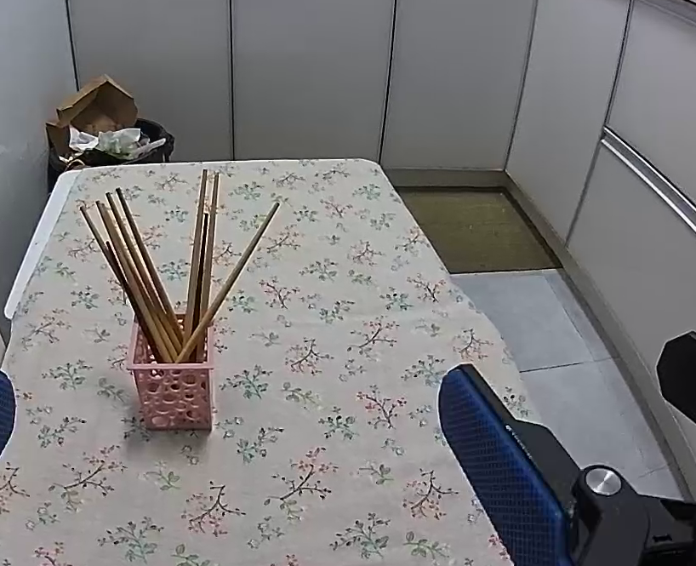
> So which is further, the surface at [450, 221] or the surface at [10, 130]?
the surface at [450, 221]
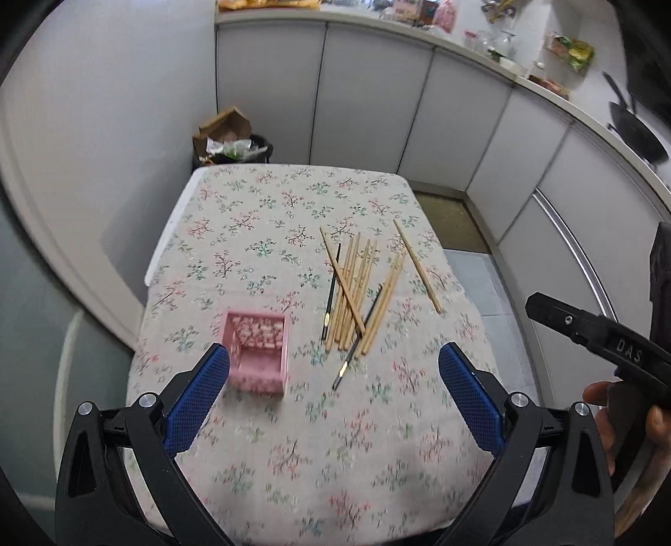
> So which is further, the surface at [492, 363] or the surface at [223, 435]?
the surface at [492, 363]
